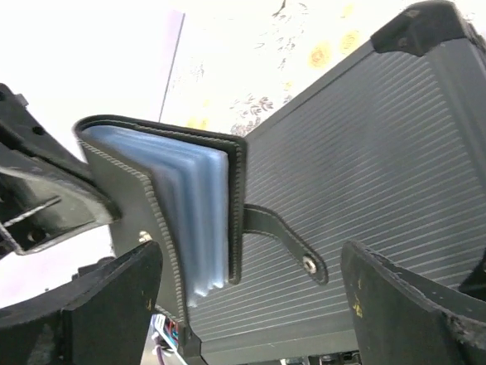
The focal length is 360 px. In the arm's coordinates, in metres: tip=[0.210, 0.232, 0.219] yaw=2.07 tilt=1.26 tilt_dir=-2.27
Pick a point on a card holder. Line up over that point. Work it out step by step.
Card holder: pixel (167, 169)
Spot straight below the gripper: (316, 252)
Error right in the image ≈ -0.017 m
Error up in the image ≈ 0.032 m
Image right, in the arm's axes = (cos(yaw), sin(yaw)) = (cos(2.07), sin(2.07)) = (-0.479, 0.878)
Image up, in the arm's axes = (-sin(yaw), cos(yaw)) = (-0.878, -0.479)
Move = error right × image right + error up × image up = -0.017 × (-0.479, 0.878) + 0.032 × (-0.878, -0.479) = (-0.020, -0.030) m
Target = tip + move = (0.210, 0.232) + (-0.020, -0.030) = (0.190, 0.202) m
Distance to move = √((-0.020)² + (-0.030)²) = 0.036 m
Lined up before moving (within 0.02 m)? 0.036 ≥ 0.02, so no
